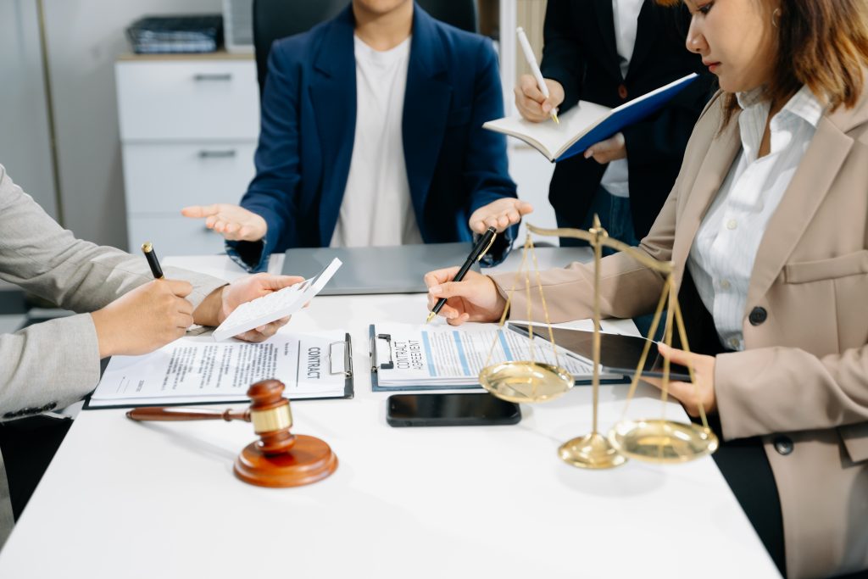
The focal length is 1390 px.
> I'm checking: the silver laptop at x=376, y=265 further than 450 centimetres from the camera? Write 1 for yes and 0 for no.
0
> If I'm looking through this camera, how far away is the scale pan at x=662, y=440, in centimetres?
About 130.7 centimetres from the camera.
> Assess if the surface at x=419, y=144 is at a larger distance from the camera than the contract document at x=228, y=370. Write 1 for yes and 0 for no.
1
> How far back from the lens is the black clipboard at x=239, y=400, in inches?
Its depth is about 58.5 inches.
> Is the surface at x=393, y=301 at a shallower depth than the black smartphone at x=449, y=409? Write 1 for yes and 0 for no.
0
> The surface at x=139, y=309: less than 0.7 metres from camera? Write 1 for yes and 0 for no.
0
